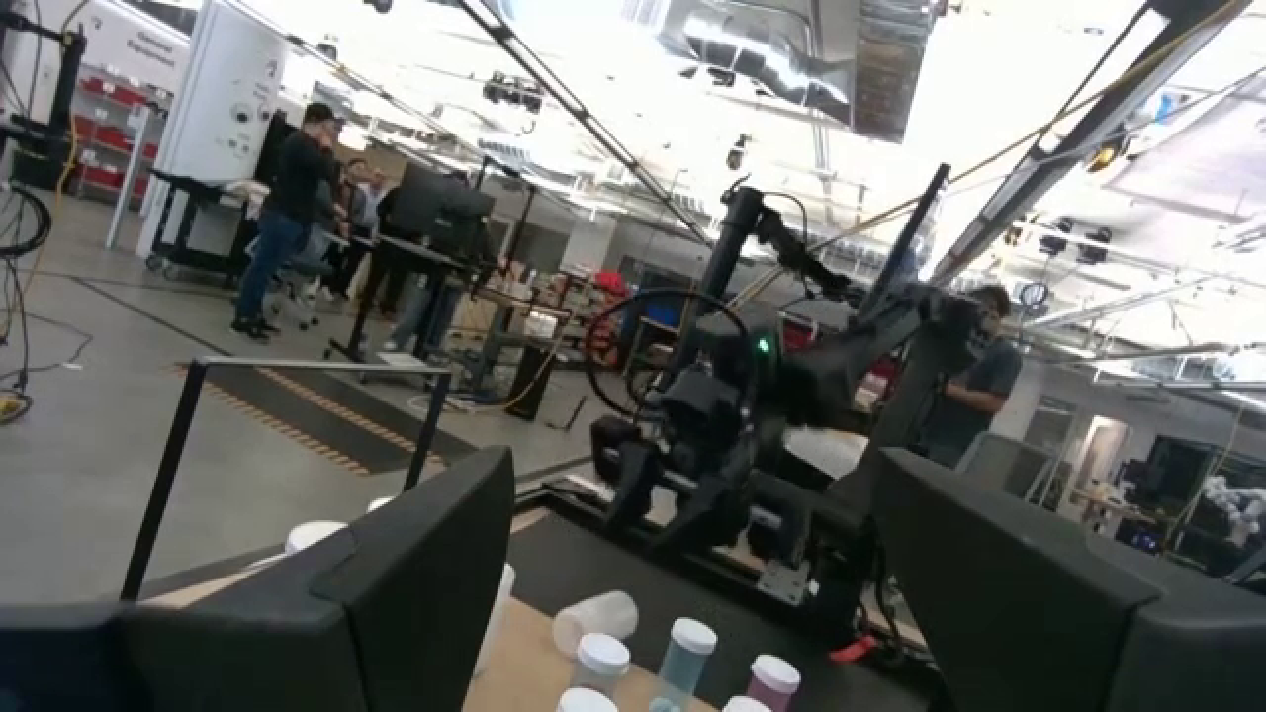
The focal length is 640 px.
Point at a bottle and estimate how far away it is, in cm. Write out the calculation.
Location: (600, 669)
Edges: (576, 658), (626, 671)
Apparent size = √((626 - 576)² + (671 - 658)²) = 52 px
Actual size ≈ 2.6 cm
Distance = focal length × actual size / apparent size = 640 × 2.6 / 52 = 32.0 cm
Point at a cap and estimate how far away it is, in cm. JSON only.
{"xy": [693, 633], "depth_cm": 37.4}
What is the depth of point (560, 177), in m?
4.598
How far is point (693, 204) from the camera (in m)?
4.493
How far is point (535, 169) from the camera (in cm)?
462.7
